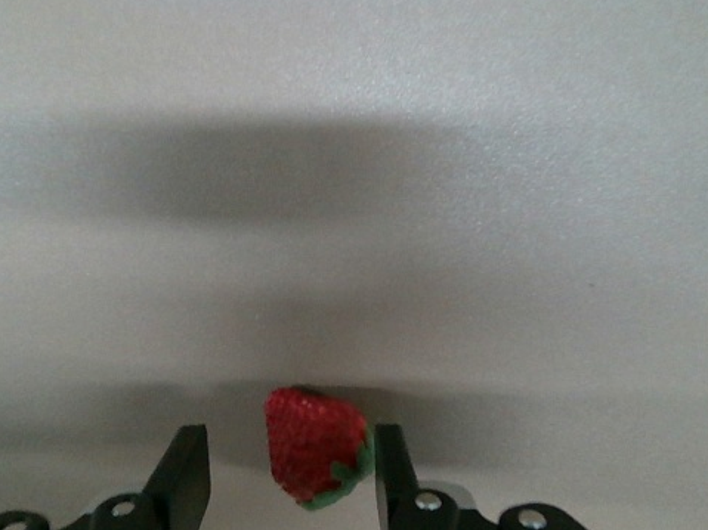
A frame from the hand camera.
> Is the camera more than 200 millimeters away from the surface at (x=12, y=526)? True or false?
false
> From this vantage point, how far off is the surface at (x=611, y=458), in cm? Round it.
I'd estimate 18 centimeters.
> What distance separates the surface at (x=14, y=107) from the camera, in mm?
Maybe 167 millimeters.
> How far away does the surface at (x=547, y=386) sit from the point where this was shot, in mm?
177 millimeters or so.
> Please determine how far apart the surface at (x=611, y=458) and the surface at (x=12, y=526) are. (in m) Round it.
0.16 meters or so.
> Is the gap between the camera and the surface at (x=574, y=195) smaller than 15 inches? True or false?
true
